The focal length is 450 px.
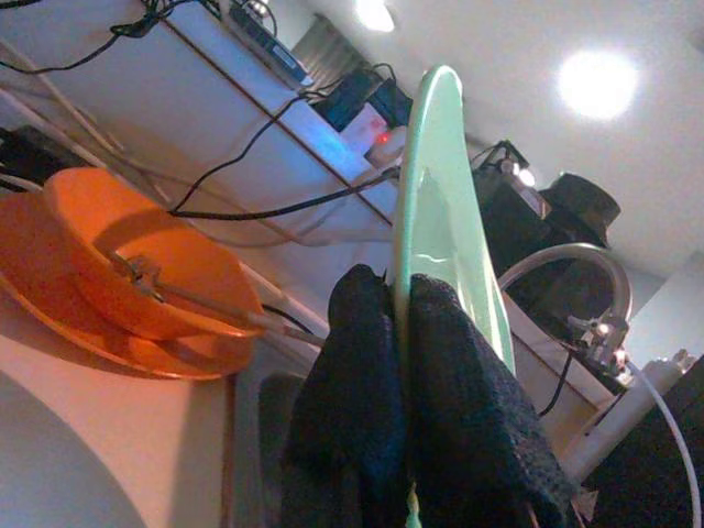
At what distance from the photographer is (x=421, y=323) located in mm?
76

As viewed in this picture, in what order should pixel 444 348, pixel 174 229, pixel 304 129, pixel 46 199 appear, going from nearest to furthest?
pixel 444 348 < pixel 46 199 < pixel 174 229 < pixel 304 129

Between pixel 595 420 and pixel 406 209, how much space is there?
2.607 ft

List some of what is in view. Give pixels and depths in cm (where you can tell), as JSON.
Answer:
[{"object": "orange bowl", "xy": [142, 270]}, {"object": "orange plate", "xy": [65, 330], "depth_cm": 25.1}]

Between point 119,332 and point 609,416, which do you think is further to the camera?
point 609,416

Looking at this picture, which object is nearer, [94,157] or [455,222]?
[455,222]

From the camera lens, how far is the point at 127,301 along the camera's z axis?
11.20 inches

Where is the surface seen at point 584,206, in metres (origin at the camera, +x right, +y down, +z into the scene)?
(0.433, -0.117, 0.804)

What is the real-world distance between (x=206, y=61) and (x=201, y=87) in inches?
1.11

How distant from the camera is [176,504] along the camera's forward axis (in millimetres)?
237

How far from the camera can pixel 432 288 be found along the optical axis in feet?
0.28

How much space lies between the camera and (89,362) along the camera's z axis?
27.4cm

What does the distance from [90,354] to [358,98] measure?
455 mm

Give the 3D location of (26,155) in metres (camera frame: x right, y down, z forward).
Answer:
(-0.307, -0.109, 0.419)

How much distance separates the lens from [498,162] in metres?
0.85

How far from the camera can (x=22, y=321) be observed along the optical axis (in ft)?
0.85

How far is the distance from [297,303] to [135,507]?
1.275 ft

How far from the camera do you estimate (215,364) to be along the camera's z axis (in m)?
0.36
